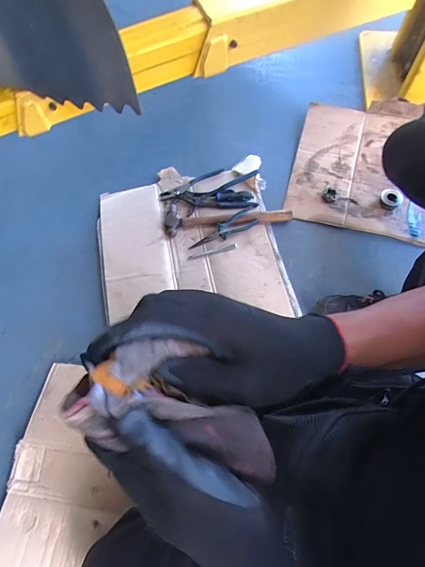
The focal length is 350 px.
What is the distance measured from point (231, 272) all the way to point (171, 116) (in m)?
0.578

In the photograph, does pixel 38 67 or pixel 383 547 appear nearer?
pixel 383 547

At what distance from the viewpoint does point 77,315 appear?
0.903 meters

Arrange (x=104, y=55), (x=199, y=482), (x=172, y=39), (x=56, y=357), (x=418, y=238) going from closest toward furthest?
(x=199, y=482) → (x=104, y=55) → (x=172, y=39) → (x=56, y=357) → (x=418, y=238)

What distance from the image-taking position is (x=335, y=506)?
32.9 cm

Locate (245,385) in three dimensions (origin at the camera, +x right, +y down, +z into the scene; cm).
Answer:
(2.3, 7.2, 24.5)

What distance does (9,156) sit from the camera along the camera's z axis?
110.4 centimetres

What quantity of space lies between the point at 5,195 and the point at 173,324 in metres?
1.052

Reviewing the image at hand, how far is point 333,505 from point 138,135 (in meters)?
1.083

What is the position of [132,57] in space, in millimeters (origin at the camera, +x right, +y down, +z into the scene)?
(-158, -446, 689)

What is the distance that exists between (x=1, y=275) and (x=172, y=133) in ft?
2.234

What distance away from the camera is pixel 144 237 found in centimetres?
94.7

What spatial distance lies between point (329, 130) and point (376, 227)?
358 mm

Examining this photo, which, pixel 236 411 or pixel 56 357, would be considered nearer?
pixel 236 411

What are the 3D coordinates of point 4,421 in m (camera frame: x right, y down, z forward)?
(-0.475, 0.314, 0.797)

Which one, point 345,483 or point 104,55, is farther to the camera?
point 104,55

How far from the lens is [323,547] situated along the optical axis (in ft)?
1.041

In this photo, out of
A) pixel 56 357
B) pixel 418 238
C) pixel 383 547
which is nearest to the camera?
pixel 383 547

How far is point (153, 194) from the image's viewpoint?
99.9 cm

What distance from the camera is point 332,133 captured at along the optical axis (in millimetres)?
1084

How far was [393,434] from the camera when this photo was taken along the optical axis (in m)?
0.349

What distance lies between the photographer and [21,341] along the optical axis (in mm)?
879

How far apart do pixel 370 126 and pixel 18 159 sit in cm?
110.0
